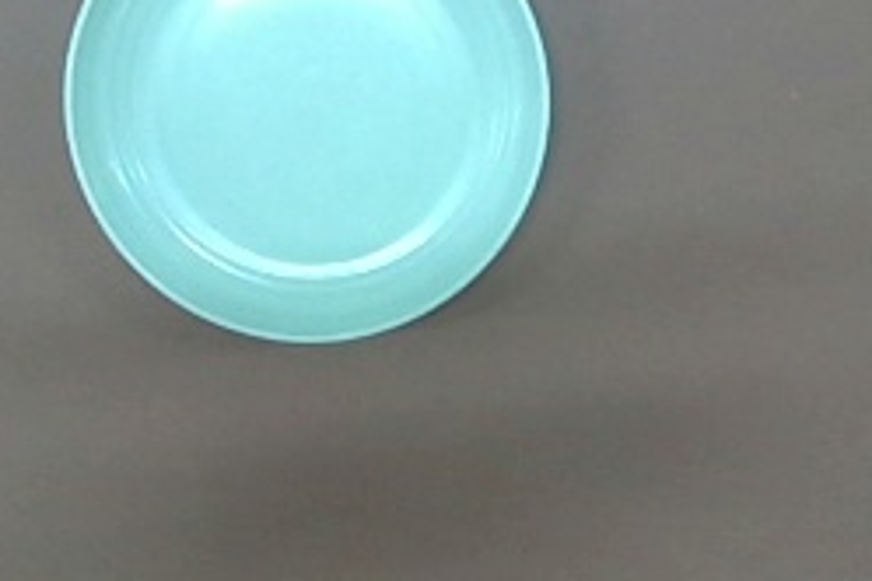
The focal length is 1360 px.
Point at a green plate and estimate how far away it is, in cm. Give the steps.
Pixel: (302, 61)
Opposite edges: (68, 101), (548, 101)
Size in pixels = 548 - 68 = 480 px
Physical size: about 19.6 cm
Depth = focal length * physical size / size in pixels = 1360 * 19.6 / 480 = 55.5 cm
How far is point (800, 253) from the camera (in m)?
0.596
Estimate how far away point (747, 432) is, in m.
0.610
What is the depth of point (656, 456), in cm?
61.1
